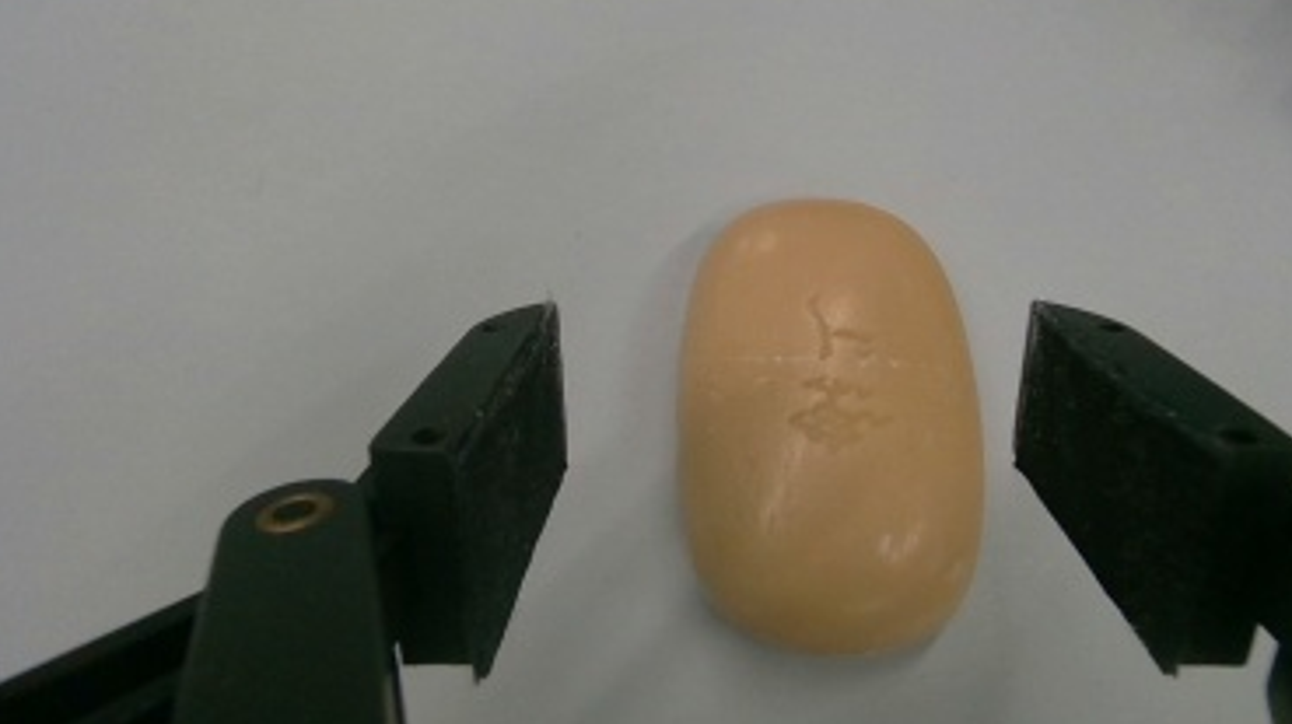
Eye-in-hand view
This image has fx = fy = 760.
Is the breadth of the soap smaller than 10 centimeters?
1: No 2: Yes
Answer:
2: Yes
Need the soap's length.
1: 5 centimeters 2: 9 centimeters 3: 3 centimeters 4: 2 centimeters
Answer:
2: 9 centimeters
What distance separates the soap from the camera?
1: 8 centimeters 2: 14 centimeters
Answer:
2: 14 centimeters
